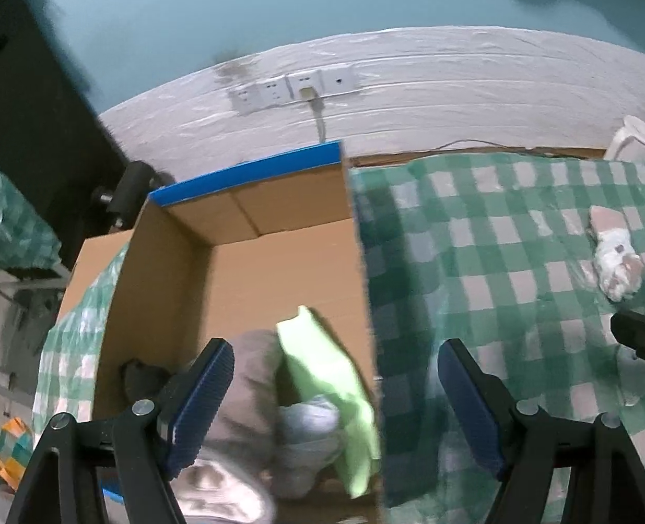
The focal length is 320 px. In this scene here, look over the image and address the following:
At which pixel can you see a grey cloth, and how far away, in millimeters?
(252, 374), 223 millimeters

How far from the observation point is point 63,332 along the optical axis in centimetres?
36.4

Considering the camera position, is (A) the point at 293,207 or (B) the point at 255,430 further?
(A) the point at 293,207

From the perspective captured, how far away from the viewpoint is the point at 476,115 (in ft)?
2.39

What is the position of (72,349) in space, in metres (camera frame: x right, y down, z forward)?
(-0.370, 0.130, 0.355)

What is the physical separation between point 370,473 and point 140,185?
1009 millimetres

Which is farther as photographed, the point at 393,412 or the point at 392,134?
the point at 392,134

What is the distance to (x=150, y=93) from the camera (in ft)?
2.42

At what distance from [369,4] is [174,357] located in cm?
73.6

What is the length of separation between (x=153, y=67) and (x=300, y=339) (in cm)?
83.4

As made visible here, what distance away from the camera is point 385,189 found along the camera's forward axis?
1.176 feet

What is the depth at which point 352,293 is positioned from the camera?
31.5cm

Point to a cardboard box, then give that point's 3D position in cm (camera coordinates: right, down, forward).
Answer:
[283, 249], at (-4.4, -1.5, 36.5)

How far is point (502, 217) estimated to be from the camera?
314 millimetres

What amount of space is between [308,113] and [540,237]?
2.245ft

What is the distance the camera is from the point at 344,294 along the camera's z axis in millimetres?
317

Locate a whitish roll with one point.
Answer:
[221, 489]

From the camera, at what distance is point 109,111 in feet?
2.56

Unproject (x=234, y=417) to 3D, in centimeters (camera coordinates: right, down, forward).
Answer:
(-5.4, 9.6, 17.5)

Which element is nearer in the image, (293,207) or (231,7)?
(293,207)
